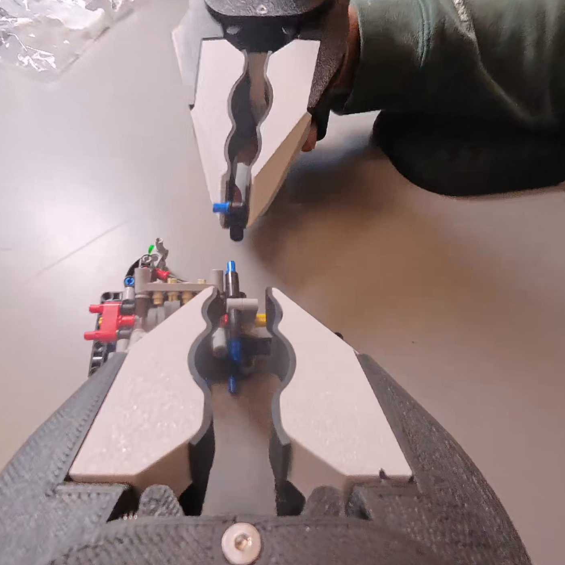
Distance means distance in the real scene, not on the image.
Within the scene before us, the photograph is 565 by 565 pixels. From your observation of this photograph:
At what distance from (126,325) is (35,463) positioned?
10.8 centimetres

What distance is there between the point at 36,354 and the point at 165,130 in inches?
8.90

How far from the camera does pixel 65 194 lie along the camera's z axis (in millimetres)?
238

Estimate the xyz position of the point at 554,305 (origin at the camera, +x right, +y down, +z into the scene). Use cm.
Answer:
(19.0, 2.0, 25.7)

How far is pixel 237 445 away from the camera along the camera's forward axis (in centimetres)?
15.9

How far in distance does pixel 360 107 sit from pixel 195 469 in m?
0.32

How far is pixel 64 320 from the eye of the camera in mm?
180

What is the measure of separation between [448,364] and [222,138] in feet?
0.62

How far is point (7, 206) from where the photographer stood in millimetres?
222

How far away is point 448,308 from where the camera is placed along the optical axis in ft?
0.78

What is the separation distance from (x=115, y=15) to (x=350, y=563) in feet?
1.80

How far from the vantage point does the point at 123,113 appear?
308mm

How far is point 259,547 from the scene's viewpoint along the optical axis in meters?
0.05

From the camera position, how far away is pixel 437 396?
0.648ft

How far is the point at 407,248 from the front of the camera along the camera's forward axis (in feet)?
0.87

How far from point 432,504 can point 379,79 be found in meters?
0.31

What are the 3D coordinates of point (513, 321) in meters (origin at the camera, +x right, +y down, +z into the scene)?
(0.155, 0.030, 0.242)

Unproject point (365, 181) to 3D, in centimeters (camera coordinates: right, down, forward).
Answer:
(6.9, -8.4, 30.7)
